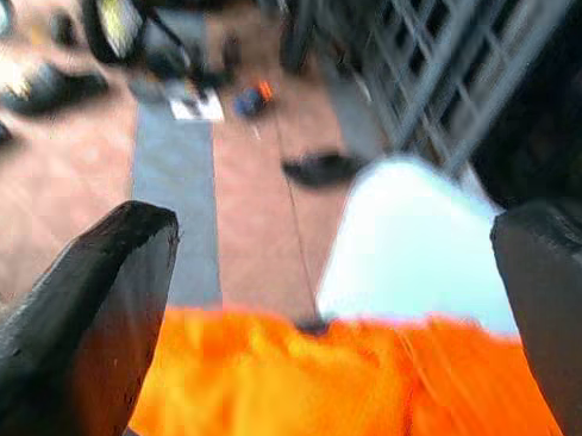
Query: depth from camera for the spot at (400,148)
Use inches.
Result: Approx. 47.1in.
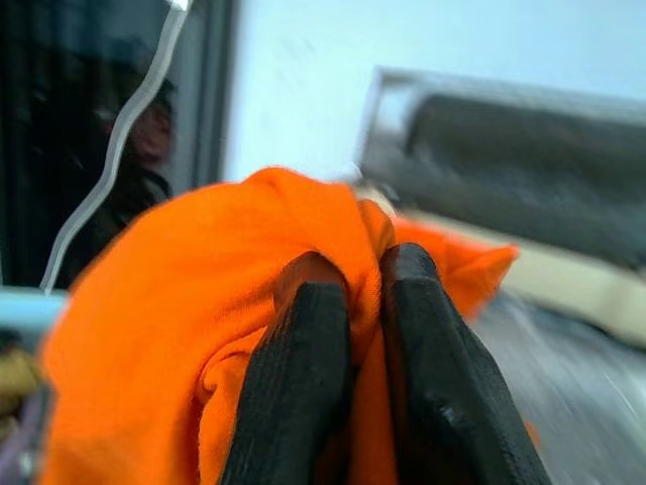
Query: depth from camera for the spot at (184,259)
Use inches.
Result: Approx. 4.4in.
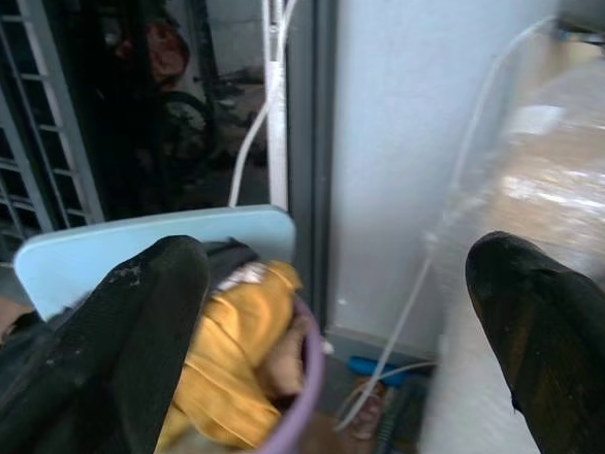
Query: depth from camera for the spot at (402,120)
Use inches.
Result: Approx. 31.8in.
